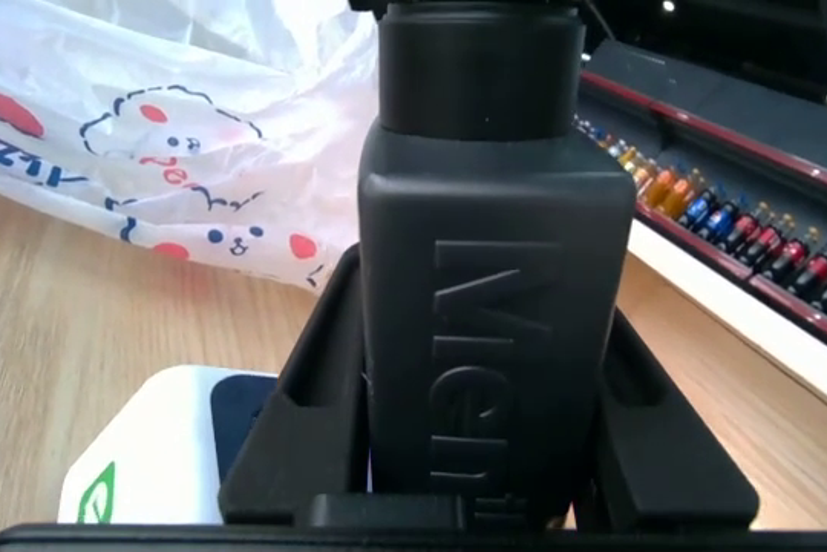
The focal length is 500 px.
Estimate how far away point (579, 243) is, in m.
0.063
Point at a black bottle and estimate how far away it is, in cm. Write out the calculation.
Location: (496, 204)
Opposite edges: (362, 239), (618, 275)
Size in the image = √((618 − 362)² + (275 − 239)²) = 259 px
Physical size ≈ 3.4 cm
Depth = focal length × physical size / size in the image = 500 × 3.4 / 259 = 6.6 cm
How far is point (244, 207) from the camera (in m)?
0.255
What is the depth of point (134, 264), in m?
0.252
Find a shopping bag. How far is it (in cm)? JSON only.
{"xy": [164, 117], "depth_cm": 21.8}
